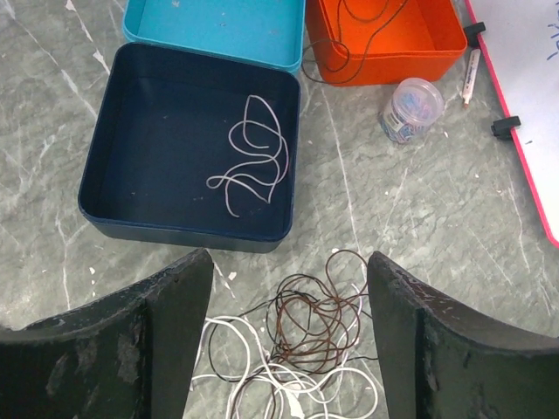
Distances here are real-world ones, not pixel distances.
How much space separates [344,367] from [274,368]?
0.231 ft

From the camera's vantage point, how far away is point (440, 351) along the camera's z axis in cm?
6.9

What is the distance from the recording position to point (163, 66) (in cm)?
40.6

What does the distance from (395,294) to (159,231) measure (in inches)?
10.63

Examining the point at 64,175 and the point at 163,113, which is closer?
the point at 64,175

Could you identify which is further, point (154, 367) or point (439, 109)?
point (439, 109)

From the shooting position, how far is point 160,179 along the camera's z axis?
395mm

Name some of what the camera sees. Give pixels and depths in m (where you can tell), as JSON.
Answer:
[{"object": "dark blue tray", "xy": [162, 148], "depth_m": 0.405}, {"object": "marker", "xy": [472, 63], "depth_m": 0.520}, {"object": "teal tray", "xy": [214, 26], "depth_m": 0.464}, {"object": "dark cable", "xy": [367, 19]}, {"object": "small clear jar", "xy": [412, 106]}, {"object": "grey table", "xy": [13, 131], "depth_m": 0.386}]

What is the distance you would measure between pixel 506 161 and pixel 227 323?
0.416 m

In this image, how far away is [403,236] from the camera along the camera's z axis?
0.425 m

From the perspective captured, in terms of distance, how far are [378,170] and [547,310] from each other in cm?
26.4

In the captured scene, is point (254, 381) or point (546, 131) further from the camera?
point (546, 131)

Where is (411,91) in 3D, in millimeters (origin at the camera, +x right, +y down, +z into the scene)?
(153, -137, 425)

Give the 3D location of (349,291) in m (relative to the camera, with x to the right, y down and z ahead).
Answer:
(0.075, 0.086, 0.395)

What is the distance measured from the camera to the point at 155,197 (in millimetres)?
388

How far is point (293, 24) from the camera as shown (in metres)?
0.484

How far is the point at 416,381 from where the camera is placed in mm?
83

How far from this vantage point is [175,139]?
16.20 inches
